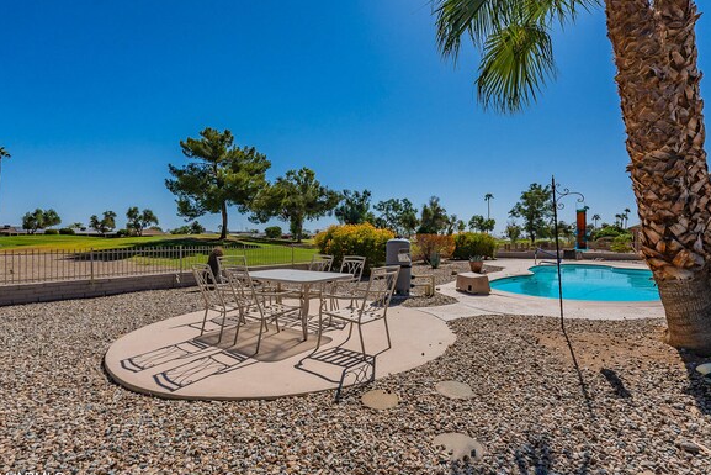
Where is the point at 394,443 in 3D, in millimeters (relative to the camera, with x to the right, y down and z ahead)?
(282, 1467, 2378)

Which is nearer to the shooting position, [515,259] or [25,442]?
[25,442]

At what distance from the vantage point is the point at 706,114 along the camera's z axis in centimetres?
391

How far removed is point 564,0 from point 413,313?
5.88 metres

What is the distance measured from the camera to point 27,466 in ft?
7.23

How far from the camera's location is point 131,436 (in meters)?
2.53

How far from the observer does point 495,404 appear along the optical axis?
2936 millimetres

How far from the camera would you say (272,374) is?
362 cm

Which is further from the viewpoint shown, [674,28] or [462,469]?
[674,28]

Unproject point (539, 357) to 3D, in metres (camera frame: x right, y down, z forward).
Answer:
(2.27, 1.48, 4.05)

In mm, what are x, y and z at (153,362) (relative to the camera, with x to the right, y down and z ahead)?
(-2362, 1462, 4037)

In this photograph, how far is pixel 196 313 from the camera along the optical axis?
6.60 meters

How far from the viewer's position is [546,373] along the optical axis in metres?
3.57

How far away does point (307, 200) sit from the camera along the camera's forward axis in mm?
44614

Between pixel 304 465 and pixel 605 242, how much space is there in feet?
110

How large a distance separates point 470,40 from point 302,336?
4802 millimetres

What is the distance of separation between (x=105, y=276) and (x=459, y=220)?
52393 millimetres

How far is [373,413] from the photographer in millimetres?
2821

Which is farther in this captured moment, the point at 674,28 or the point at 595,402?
the point at 674,28

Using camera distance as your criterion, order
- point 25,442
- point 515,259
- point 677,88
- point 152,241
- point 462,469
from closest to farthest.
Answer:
point 462,469, point 25,442, point 677,88, point 515,259, point 152,241

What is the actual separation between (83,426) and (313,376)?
73.8 inches

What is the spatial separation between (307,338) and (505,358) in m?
2.68

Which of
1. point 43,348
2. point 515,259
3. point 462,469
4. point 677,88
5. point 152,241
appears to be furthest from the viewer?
point 152,241
